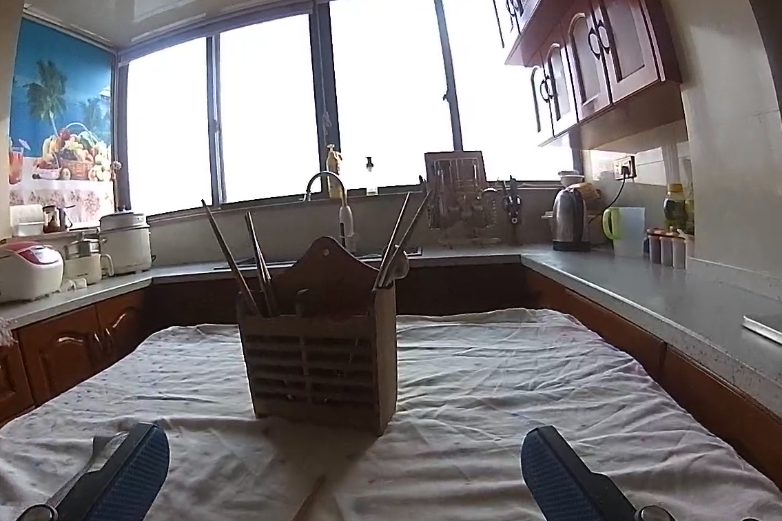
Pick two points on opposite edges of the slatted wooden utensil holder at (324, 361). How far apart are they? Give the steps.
Real span ~ 19.2 cm
Edges: (315, 239), (317, 424)
Span in the image = sqrt((317 - 315)**2 + (424 - 239)**2) = 185 px
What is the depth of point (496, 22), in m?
1.651
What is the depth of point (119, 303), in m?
1.423
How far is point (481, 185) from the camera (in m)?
1.707
